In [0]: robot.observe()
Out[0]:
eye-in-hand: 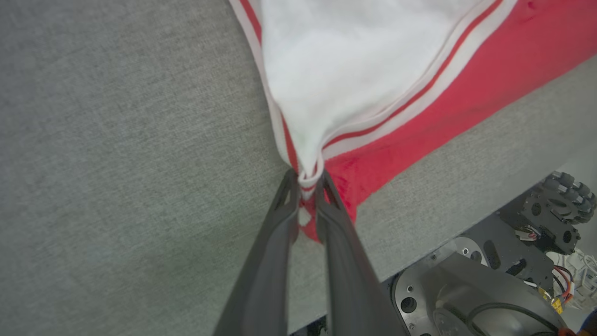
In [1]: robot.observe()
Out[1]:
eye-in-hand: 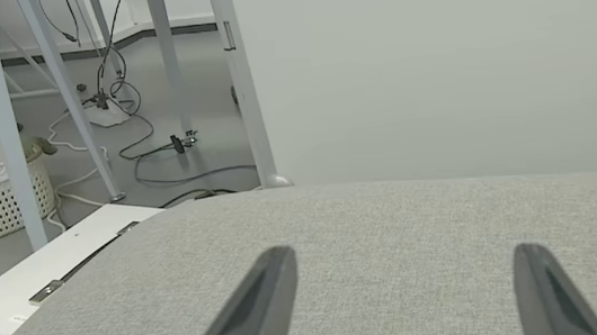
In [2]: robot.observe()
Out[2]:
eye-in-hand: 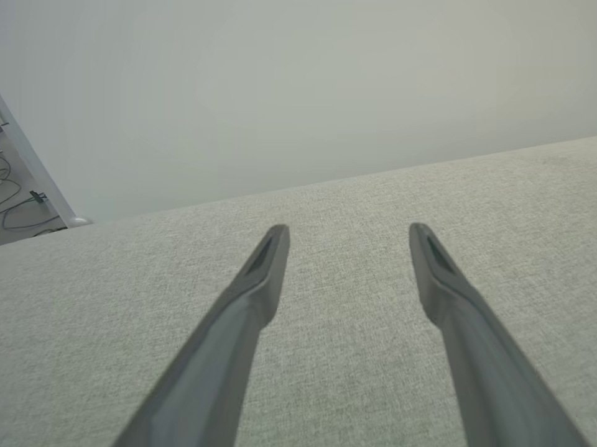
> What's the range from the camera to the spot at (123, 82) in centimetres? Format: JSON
{"estimate_cm": 46.0}
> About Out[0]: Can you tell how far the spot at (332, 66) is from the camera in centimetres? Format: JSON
{"estimate_cm": 9.8}
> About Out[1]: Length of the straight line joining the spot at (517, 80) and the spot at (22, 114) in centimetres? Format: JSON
{"estimate_cm": 223.1}
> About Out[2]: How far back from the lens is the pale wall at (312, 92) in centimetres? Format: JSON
{"estimate_cm": 47.5}
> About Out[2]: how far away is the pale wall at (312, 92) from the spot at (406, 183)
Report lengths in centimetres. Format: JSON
{"estimate_cm": 25.8}
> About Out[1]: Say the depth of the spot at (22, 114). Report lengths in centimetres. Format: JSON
{"estimate_cm": 239.3}
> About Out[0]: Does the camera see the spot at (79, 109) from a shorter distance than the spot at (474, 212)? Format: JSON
{"estimate": true}
